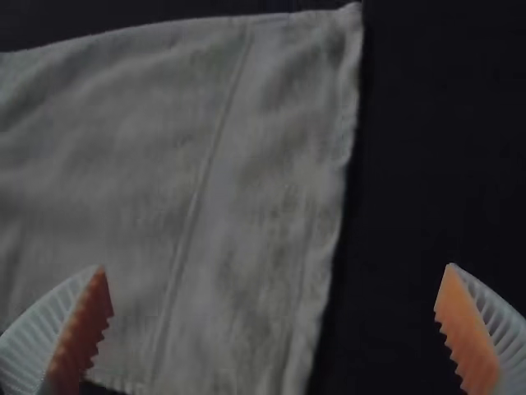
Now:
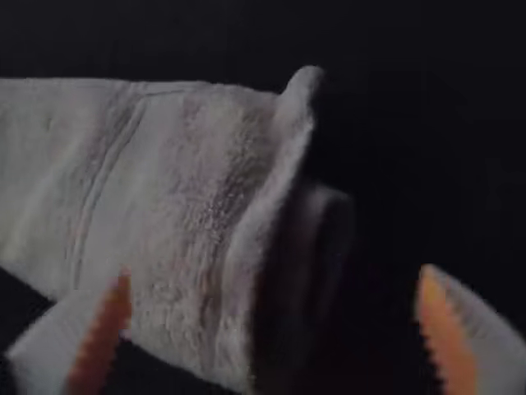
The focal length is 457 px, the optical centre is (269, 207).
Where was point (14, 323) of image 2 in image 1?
out of view
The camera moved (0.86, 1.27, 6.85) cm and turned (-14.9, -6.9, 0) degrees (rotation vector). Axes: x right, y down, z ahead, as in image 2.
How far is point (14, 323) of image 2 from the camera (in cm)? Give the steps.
In image 1: out of view, so can't triangulate
Estimated depth ≈ 22.3 cm
